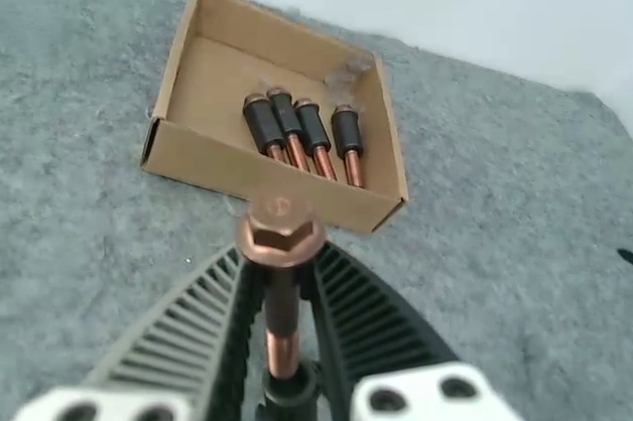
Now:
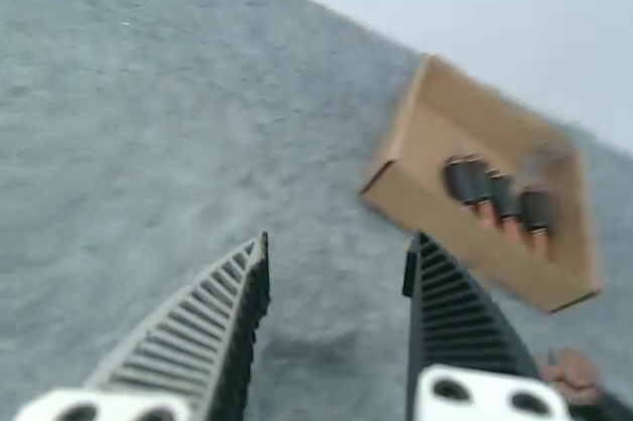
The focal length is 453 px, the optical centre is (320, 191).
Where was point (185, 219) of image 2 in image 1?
out of view
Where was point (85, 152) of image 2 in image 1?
out of view
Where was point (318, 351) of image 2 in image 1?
hidden
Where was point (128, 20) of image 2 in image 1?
out of view
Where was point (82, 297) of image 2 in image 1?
out of view
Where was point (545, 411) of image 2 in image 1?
on the gripper
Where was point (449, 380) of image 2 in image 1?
on the gripper
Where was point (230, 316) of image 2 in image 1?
on the gripper
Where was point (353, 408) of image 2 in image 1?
hidden
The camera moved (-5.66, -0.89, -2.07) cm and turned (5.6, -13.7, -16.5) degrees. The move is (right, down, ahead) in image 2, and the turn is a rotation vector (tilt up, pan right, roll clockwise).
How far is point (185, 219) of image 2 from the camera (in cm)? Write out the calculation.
Same point in image 1: out of view, so can't triangulate
Estimated depth: about 21.8 cm
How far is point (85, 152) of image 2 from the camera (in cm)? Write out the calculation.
Same point in image 1: out of view, so can't triangulate
Estimated depth: about 21.8 cm
